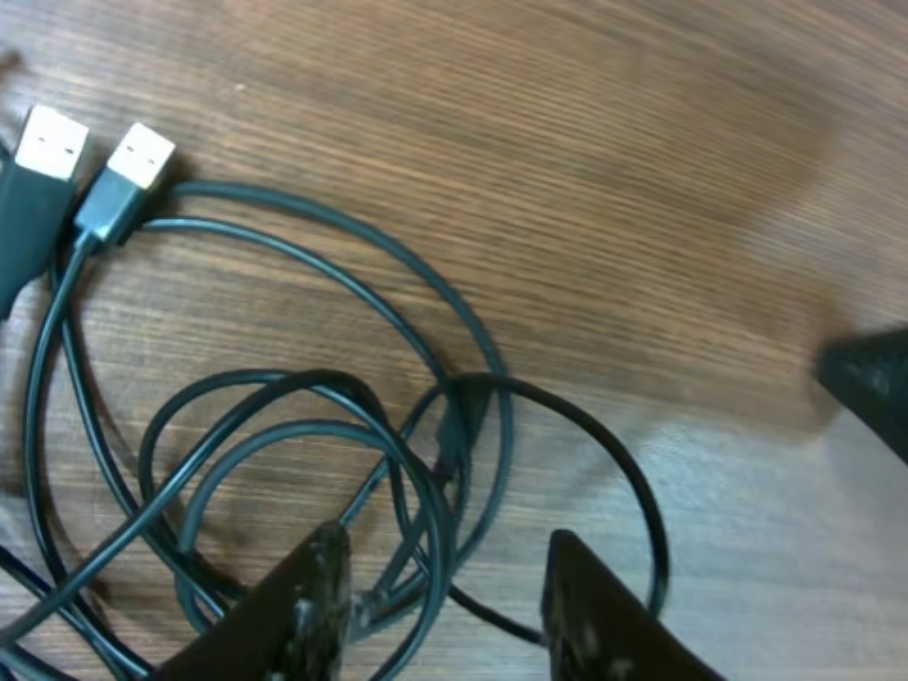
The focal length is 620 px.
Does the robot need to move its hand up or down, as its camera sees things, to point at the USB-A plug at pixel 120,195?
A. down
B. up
B
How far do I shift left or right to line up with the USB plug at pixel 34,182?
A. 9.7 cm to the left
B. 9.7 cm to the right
A
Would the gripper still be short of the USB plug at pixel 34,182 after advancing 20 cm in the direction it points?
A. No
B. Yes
A
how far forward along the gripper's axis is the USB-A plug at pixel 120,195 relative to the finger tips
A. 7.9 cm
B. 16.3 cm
A
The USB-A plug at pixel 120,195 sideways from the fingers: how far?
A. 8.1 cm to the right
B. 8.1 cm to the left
B
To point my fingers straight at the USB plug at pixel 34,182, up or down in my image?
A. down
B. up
B
